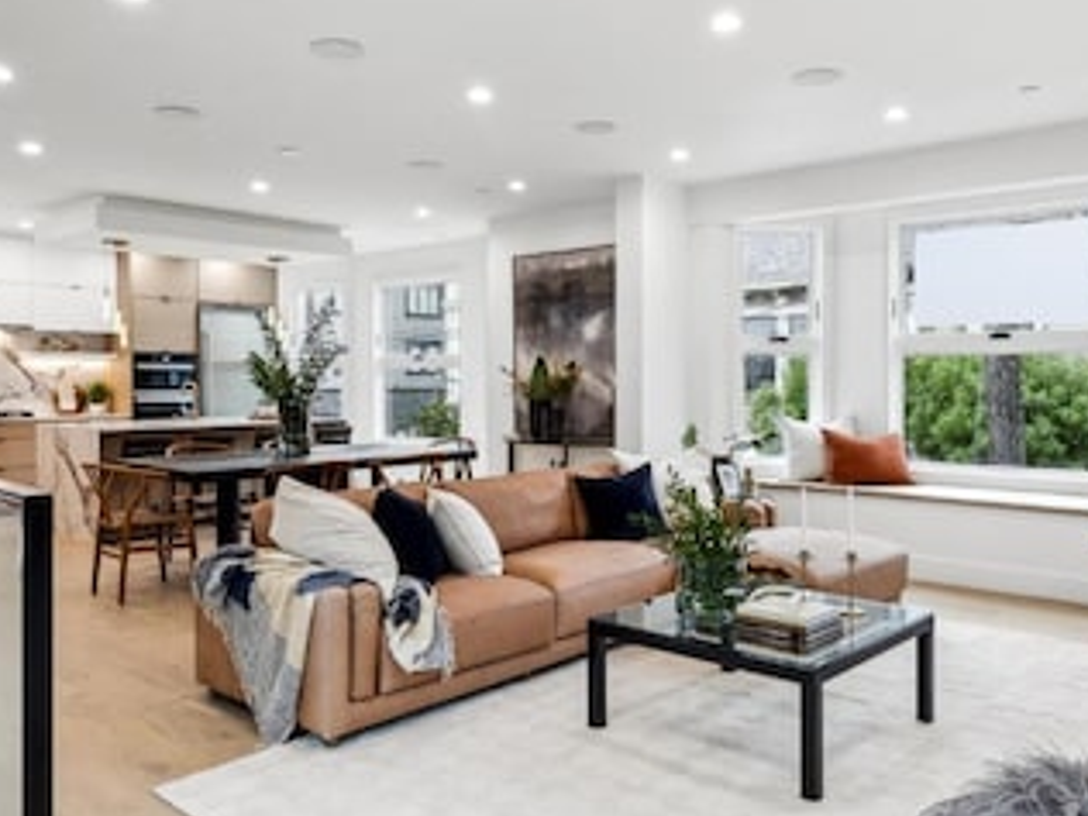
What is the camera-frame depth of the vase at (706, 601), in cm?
335.2
